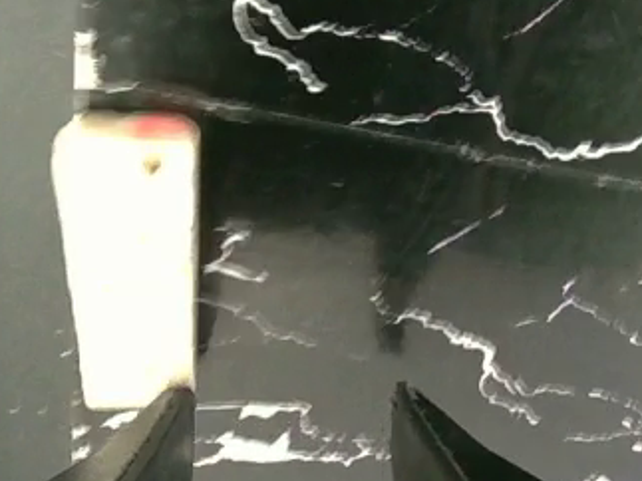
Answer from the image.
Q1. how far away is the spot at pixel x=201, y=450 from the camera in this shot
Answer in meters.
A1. 0.170 m

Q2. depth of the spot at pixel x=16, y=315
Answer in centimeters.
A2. 15.0 cm

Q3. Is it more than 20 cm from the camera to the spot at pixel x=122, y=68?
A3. no

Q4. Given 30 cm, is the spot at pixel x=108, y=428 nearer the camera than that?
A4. yes

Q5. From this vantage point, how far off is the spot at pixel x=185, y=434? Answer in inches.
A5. 5.5 in

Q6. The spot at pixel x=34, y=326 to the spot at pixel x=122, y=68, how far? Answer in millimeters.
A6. 59 mm

